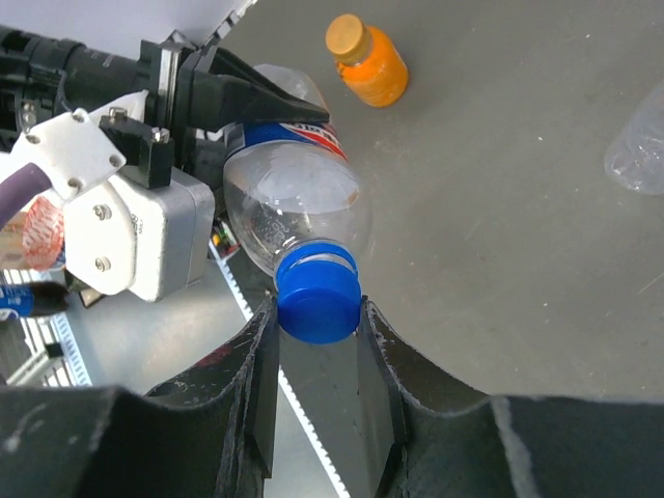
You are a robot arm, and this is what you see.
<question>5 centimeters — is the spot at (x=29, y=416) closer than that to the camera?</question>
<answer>Yes.</answer>
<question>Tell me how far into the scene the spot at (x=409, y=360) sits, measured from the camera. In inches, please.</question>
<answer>Roughly 3.5 inches from the viewpoint.</answer>
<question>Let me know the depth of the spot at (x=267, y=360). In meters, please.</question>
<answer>Somewhere near 0.090 meters.</answer>
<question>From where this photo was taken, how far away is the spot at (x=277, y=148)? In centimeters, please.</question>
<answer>18.8 centimeters.</answer>
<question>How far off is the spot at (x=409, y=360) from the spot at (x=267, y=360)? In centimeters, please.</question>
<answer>Looks like 3.1 centimeters.</answer>
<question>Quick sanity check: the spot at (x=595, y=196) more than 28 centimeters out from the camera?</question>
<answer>Yes.</answer>
